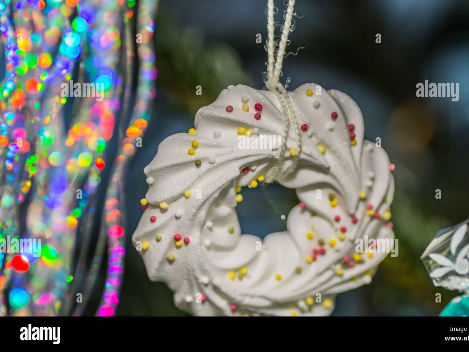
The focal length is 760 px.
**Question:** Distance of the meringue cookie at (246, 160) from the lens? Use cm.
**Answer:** Approximately 19.1 cm

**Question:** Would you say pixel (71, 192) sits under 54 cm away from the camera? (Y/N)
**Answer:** Y

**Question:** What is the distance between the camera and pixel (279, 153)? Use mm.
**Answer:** Approximately 193 mm

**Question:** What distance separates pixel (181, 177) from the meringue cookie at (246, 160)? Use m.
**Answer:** Approximately 0.017 m

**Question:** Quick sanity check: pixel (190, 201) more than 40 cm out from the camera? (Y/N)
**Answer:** N

